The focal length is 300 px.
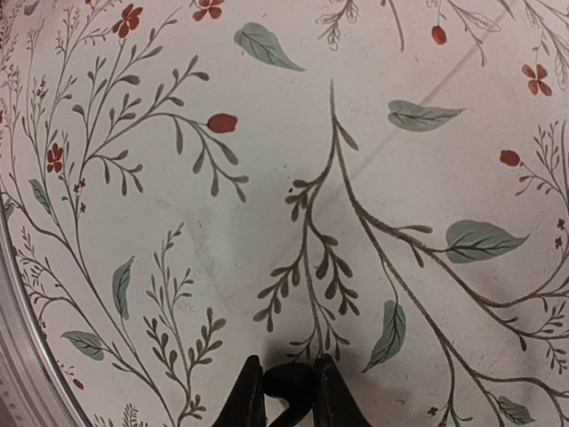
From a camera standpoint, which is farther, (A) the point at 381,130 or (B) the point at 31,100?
(B) the point at 31,100

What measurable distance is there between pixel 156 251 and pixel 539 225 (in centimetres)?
14.0

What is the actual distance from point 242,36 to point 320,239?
0.080 m

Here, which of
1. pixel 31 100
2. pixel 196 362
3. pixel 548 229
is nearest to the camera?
pixel 548 229

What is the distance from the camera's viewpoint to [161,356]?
10.8cm

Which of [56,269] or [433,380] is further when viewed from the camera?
[56,269]

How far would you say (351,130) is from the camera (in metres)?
0.093

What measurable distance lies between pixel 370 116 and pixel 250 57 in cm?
4.8

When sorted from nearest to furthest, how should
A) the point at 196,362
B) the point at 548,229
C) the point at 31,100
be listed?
the point at 548,229 → the point at 196,362 → the point at 31,100

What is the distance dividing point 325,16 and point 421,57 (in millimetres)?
37

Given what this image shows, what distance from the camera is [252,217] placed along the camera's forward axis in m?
0.099

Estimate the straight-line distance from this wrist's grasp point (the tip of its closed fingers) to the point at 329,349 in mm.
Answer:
15

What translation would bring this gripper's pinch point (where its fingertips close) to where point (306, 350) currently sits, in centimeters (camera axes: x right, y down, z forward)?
(0.6, -0.5, 0.2)

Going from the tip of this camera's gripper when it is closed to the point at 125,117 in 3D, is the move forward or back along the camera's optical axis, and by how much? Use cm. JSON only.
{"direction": "forward", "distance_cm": 1.7}

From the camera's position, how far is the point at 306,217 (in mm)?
96

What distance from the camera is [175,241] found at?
0.346 feet

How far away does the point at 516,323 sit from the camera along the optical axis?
0.264 ft

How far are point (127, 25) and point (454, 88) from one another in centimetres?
14.3

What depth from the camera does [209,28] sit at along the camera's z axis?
4.07 inches

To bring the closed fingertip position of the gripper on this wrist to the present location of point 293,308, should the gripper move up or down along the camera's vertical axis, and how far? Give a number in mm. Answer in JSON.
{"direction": "up", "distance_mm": 20}

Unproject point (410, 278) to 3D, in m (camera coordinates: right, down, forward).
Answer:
(0.039, 0.021, 0.089)

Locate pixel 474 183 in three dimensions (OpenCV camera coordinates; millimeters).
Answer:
(61, -9, 85)

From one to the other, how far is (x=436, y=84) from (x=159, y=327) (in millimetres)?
135

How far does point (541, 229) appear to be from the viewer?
0.079 m

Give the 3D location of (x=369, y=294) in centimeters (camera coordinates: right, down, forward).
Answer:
(2.7, 2.6, 9.2)

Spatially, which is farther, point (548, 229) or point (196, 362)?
point (196, 362)

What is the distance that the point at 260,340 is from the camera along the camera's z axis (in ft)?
0.325
